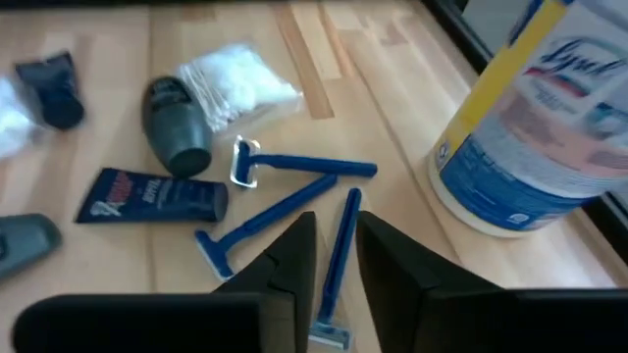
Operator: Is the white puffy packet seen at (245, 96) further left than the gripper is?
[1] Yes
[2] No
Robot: 1
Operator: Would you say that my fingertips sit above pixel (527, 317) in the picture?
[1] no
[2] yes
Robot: 2
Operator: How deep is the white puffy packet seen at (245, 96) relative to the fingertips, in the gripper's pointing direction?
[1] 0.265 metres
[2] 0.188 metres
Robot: 2
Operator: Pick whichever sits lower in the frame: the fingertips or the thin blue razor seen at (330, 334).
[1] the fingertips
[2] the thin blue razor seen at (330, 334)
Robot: 2
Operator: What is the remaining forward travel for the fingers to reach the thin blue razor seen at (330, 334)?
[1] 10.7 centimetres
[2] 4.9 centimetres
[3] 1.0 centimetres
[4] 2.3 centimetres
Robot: 2
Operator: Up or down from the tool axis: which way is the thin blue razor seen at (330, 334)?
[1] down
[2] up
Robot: 1
